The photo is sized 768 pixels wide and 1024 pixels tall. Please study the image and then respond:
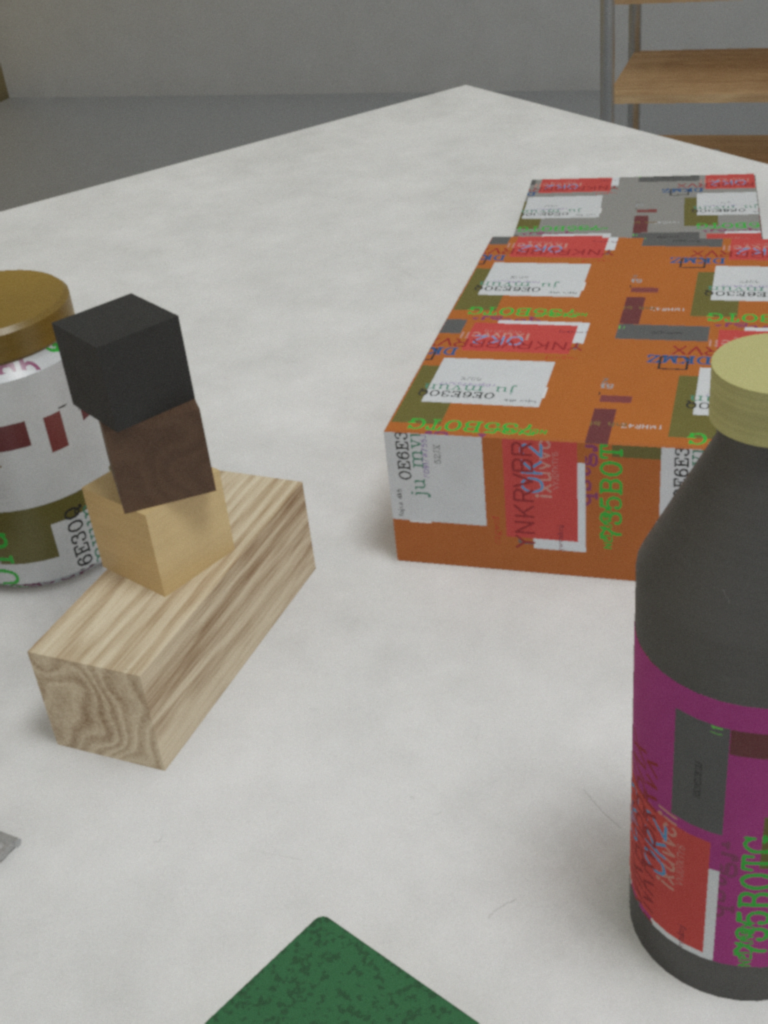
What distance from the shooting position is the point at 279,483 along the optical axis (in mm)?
511

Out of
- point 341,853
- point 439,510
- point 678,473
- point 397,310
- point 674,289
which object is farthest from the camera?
point 397,310

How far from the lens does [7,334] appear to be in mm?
481

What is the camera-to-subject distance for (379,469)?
1.970 feet

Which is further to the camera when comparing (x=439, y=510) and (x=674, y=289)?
(x=674, y=289)

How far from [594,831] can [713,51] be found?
181.6cm

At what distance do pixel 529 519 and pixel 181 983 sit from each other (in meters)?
0.229

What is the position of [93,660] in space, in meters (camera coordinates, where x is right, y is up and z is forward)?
(-0.101, -0.051, 0.424)

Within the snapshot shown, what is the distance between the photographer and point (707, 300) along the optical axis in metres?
0.572

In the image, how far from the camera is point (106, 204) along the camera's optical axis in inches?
39.08

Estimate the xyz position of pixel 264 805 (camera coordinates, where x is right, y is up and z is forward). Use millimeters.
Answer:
(-41, -101, 420)

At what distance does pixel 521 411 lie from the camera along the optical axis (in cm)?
50.0

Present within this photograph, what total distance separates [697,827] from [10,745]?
0.866ft

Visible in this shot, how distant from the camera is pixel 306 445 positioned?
2.059ft

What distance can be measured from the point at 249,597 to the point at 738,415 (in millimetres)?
259

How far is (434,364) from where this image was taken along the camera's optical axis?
0.543 m

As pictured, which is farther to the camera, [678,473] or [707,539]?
[678,473]

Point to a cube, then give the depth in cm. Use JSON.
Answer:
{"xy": [160, 459], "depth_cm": 42.7}
